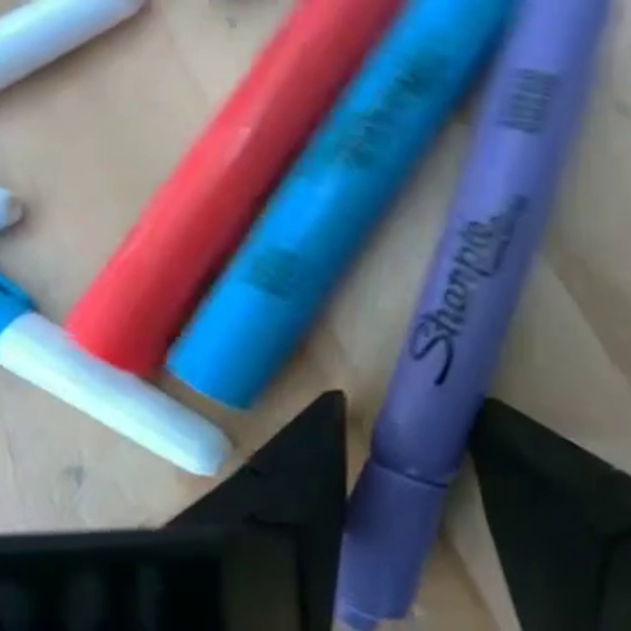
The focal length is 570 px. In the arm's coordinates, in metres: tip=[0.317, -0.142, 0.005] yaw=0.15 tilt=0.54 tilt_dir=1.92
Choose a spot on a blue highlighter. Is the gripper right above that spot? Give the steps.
Blue highlighter: pixel (326, 221)
Spot straight below the gripper: (420, 419)
Error right in the picture ≈ -0.014 m
Error up in the picture ≈ 0.033 m
Picture right, in the arm's axes = (cos(yaw), sin(yaw)) = (cos(0.15), sin(0.15)) = (0.989, 0.149)
Picture up, in the arm's axes = (-sin(yaw), cos(yaw)) = (-0.149, 0.989)
Move = error right · picture right + error up · picture up = -0.014 · (0.989, 0.149) + 0.033 · (-0.149, 0.989) = (-0.019, 0.031) m
New position = tip + move = (0.317, -0.142) + (-0.019, 0.031) = (0.298, -0.111) m
Length of the move = √((-0.019)² + 0.031²) = 0.036 m
Lined up (within 0.02 m)? 0.036 ≥ 0.02, so no
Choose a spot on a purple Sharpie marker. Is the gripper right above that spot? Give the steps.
Purple Sharpie marker: pixel (460, 333)
Spot straight below the gripper: (420, 419)
Error right in the picture ≈ 0.007 m
Error up in the picture ≈ 0.013 m
Picture right, in the arm's axes = (cos(yaw), sin(yaw)) = (cos(0.15), sin(0.15)) = (0.989, 0.149)
Picture up, in the arm's axes = (-sin(yaw), cos(yaw)) = (-0.149, 0.989)
Move = error right · picture right + error up · picture up = 0.007 · (0.989, 0.149) + 0.013 · (-0.149, 0.989) = (0.005, 0.014) m
New position = tip + move = (0.317, -0.142) + (0.005, 0.014) = (0.322, -0.128) m
Length of the move = √(0.005² + 0.014²) = 0.015 m
Lined up (within 0.02 m)? 0.015 < 0.02, so yes
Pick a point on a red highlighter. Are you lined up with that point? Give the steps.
Red highlighter: pixel (223, 176)
Spot straight below the gripper: (420, 419)
Error right in the picture ≈ -0.034 m
Error up in the picture ≈ 0.043 m
Picture right, in the arm's axes = (cos(yaw), sin(yaw)) = (cos(0.15), sin(0.15)) = (0.989, 0.149)
Picture up, in the arm's axes = (-sin(yaw), cos(yaw)) = (-0.149, 0.989)
Move = error right · picture right + error up · picture up = -0.034 · (0.989, 0.149) + 0.043 · (-0.149, 0.989) = (-0.040, 0.037) m
New position = tip + move = (0.317, -0.142) + (-0.040, 0.037) = (0.277, -0.105) m
Length of the move = √((-0.040)² + 0.037²) = 0.054 m
Lined up (within 0.02 m)? 0.054 ≥ 0.02, so no
